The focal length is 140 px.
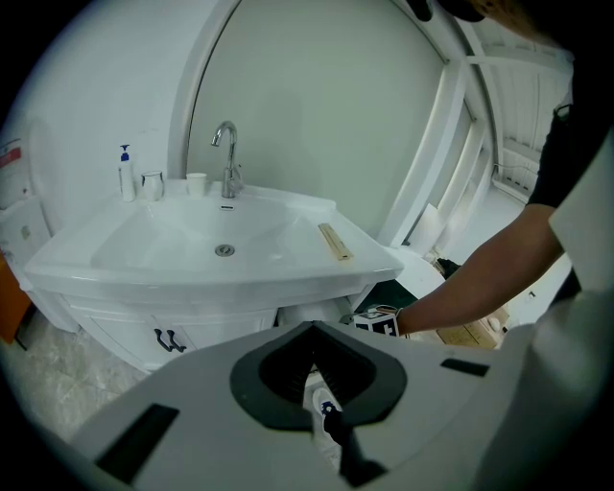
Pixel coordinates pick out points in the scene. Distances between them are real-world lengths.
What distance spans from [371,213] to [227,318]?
1.237 metres

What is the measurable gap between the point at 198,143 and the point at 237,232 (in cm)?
48.3

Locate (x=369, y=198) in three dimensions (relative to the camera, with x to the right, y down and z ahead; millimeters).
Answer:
(491, -386, 1070)

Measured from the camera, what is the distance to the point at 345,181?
90.3cm

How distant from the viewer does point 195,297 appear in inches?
7.29

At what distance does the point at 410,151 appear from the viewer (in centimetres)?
92.2

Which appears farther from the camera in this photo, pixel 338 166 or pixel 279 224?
pixel 338 166

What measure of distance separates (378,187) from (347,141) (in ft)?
1.515

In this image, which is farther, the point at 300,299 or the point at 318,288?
the point at 300,299

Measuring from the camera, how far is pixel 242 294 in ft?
0.722

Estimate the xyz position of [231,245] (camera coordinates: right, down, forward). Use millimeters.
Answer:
(-277, -5, 488)

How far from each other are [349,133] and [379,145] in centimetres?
26.6

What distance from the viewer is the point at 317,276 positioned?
0.270 meters

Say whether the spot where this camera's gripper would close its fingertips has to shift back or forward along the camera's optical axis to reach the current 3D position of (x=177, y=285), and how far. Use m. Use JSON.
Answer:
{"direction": "forward", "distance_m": 0.052}

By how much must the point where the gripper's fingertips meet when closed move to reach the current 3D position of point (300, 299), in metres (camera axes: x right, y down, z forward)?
(-0.027, 0.079, 0.243)

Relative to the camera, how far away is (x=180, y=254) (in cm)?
36.9

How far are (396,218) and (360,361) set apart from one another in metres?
1.441

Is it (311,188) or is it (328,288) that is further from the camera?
(311,188)

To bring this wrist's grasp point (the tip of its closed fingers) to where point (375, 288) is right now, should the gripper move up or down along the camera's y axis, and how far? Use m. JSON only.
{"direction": "down", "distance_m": 0.164}

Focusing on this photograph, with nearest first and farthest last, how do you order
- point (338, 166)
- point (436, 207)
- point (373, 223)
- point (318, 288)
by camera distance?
point (318, 288), point (338, 166), point (373, 223), point (436, 207)

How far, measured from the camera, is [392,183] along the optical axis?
1.061 meters

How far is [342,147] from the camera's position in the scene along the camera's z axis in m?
0.752

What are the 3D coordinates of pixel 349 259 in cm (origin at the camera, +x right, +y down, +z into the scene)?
(11.1, 3.2, 37.8)

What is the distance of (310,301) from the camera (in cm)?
37.7

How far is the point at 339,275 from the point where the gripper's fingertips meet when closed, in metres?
0.193

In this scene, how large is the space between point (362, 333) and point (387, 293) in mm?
706

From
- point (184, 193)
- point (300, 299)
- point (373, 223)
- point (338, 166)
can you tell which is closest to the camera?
point (300, 299)
